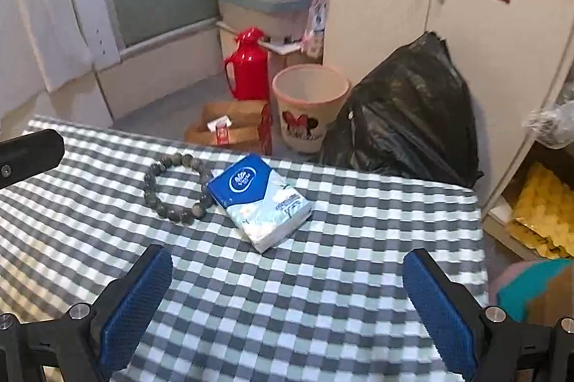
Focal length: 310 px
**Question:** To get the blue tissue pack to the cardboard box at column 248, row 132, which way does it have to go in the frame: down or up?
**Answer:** up

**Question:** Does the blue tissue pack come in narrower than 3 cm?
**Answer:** No.

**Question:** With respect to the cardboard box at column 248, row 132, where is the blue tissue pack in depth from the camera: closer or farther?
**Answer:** closer

